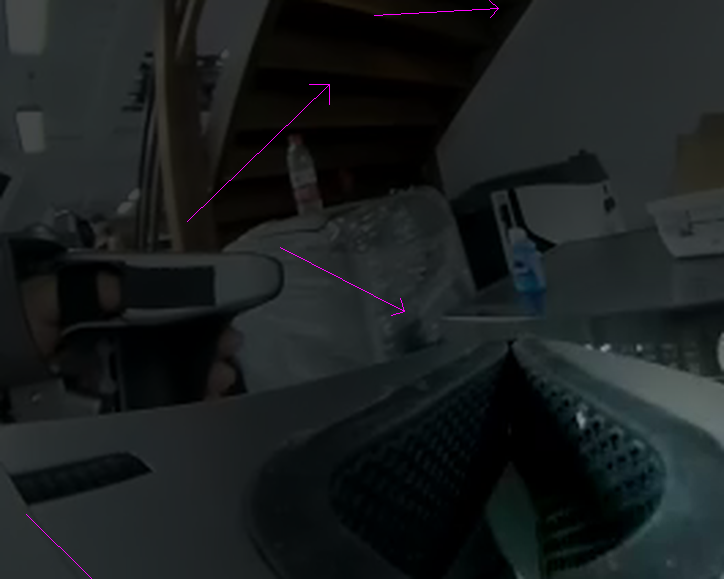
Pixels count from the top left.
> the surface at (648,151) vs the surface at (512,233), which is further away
the surface at (648,151)
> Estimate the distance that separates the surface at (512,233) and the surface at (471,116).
1.61 meters
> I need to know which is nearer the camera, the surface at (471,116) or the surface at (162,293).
the surface at (162,293)
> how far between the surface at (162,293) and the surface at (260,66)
1.36 meters
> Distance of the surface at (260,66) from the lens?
1.31 meters
